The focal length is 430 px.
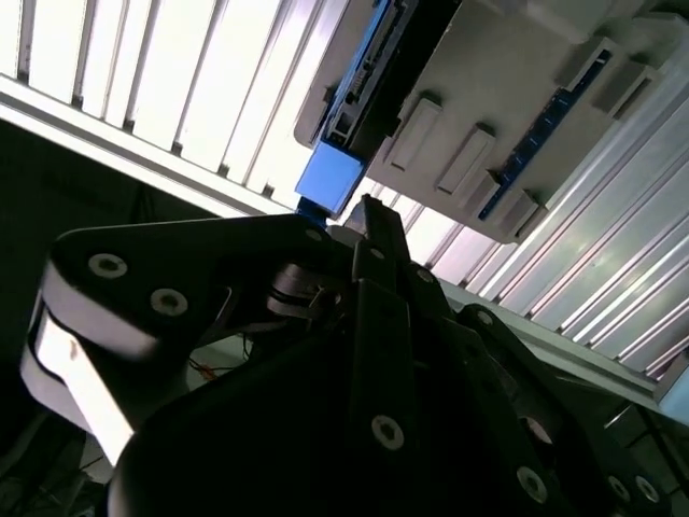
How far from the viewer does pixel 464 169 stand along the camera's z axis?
12.77 inches

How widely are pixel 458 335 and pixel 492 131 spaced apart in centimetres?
25.7

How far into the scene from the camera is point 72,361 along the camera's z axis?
2.93 inches

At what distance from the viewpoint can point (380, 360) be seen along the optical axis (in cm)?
7.8

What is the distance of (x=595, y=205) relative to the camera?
1.148 ft

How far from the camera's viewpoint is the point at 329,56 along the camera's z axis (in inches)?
11.58

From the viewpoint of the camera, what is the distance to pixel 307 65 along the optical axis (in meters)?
0.30

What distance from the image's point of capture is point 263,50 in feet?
0.98

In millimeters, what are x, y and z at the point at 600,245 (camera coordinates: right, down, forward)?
(225, -10, 370)

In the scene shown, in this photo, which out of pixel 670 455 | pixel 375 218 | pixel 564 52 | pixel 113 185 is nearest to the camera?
pixel 375 218

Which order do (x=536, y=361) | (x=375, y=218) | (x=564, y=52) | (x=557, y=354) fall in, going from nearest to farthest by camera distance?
(x=536, y=361) < (x=375, y=218) < (x=564, y=52) < (x=557, y=354)

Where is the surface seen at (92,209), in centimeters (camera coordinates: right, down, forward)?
(-76.0, -14.1, 127.9)

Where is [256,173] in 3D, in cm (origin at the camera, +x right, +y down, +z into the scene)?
(-7.1, -6.8, 35.1)

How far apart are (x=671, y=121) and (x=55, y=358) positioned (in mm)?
394

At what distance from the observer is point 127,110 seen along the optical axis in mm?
328

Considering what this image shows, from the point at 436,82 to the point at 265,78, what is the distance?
0.12 m

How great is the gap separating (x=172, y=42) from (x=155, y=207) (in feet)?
3.47

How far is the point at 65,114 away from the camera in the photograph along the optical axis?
329 millimetres

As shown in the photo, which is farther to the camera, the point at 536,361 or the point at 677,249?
the point at 677,249

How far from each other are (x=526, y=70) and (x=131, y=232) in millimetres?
294

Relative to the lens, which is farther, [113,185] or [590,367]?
[113,185]

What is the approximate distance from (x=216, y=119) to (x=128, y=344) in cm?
29.1

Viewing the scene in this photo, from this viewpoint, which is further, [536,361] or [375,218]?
[375,218]
